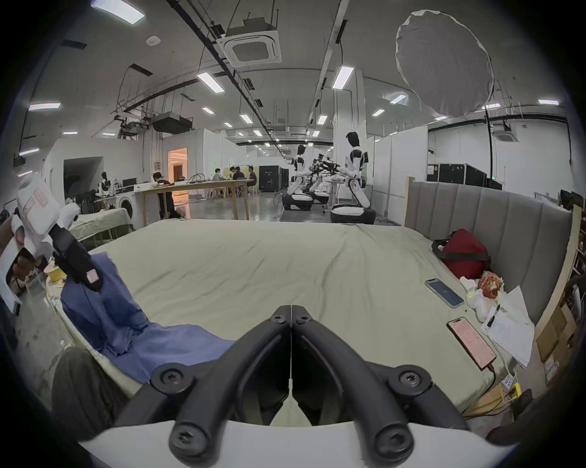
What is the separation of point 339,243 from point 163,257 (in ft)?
2.58

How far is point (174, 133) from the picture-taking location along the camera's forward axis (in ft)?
18.16

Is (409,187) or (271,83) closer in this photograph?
(409,187)

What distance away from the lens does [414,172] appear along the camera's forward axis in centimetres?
225.9

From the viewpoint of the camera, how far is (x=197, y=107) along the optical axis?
6.26 metres

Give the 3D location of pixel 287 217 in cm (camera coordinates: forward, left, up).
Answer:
(347.3, 10.3, 33.7)

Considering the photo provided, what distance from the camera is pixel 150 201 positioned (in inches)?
86.76

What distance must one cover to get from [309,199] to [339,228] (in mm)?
2962

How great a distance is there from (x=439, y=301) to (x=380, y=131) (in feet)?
32.28

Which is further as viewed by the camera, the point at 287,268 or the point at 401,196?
the point at 401,196

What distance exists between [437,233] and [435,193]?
0.23 meters

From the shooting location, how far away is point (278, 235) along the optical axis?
906 millimetres

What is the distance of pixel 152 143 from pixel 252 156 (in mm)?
4908

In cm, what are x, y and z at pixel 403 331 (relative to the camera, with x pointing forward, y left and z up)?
(28.4, -23.5, -20.8)

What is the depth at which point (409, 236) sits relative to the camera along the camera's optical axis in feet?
2.91

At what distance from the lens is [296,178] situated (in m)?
3.89

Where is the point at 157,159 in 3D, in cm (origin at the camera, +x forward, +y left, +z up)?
(567.5, 604.4, 330.6)

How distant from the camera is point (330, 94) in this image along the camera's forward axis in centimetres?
555.5

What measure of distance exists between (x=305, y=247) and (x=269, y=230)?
12.73 inches

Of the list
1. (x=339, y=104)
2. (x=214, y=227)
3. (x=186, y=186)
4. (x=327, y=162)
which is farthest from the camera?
(x=339, y=104)

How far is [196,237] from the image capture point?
846 mm

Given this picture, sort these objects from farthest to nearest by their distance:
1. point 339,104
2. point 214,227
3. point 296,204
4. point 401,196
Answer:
point 339,104
point 296,204
point 401,196
point 214,227

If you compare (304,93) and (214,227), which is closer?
(214,227)
